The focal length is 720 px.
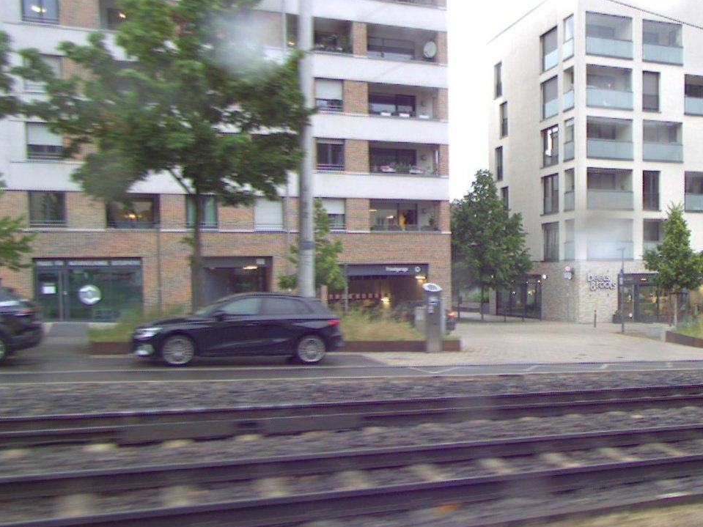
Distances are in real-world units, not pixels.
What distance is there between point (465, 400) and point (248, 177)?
31.6ft

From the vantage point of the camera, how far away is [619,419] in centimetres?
780

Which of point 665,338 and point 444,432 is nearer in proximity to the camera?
point 444,432

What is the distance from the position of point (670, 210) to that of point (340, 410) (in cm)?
3009

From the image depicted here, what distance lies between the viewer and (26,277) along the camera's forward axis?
34386 mm

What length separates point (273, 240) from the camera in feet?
121

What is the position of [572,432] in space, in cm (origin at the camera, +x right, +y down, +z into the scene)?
(211, 156, 661)

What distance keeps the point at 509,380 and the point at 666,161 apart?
117ft

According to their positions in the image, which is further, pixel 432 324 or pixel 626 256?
pixel 626 256

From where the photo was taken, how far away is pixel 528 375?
1263cm

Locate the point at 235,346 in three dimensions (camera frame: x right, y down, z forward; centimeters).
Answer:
(-231, 164, 1521)

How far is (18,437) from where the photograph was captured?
6778mm

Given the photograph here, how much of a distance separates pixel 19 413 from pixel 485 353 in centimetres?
1143

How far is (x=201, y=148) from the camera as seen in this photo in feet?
53.9

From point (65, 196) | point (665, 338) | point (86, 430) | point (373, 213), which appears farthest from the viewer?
point (373, 213)

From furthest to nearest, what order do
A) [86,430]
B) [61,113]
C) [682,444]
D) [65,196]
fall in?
[65,196] → [61,113] → [86,430] → [682,444]

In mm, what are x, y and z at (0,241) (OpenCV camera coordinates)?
(-12047, -669, 27440)

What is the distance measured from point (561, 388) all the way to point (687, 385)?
219 centimetres

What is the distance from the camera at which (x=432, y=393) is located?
10.5 meters

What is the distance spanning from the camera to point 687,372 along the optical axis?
43.0ft

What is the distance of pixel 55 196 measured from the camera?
39.2m

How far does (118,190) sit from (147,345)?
4.46 meters
